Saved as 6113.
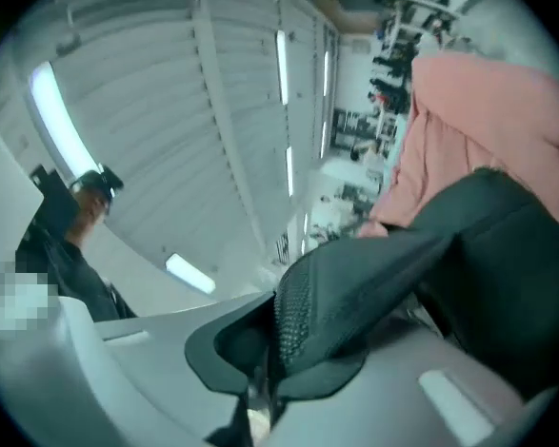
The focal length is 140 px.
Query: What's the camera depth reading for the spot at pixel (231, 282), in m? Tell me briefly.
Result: 3.70 m, roughly.
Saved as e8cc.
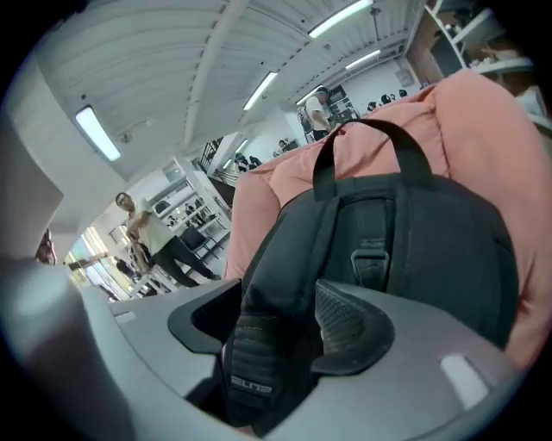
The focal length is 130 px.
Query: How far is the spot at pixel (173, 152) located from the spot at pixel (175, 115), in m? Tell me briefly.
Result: About 1.18 m, straight-line.
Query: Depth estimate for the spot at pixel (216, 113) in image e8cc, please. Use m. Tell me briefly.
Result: About 2.65 m.
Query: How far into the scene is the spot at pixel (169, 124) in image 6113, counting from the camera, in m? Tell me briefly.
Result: Roughly 1.22 m from the viewpoint.
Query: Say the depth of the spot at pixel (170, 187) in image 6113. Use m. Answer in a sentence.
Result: The spot at pixel (170, 187) in image 6113 sits about 1.60 m away.
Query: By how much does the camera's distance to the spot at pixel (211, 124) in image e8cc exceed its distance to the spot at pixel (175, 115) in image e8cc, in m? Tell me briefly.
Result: That's about 1.13 m.
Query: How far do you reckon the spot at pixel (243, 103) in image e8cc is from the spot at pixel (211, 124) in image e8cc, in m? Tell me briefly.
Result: I get 1.07 m.
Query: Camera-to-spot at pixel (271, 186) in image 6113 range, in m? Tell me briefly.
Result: Estimated at 3.71 m.
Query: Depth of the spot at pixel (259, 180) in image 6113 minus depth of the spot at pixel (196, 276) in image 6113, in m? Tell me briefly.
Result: The gap is 1.21 m.
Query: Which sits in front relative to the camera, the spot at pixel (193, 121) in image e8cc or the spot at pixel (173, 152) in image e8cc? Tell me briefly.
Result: The spot at pixel (193, 121) in image e8cc, it seems.
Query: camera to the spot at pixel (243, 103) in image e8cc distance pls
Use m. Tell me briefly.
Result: 2.91 m from the camera.
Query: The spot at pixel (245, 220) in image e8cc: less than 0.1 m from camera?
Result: no
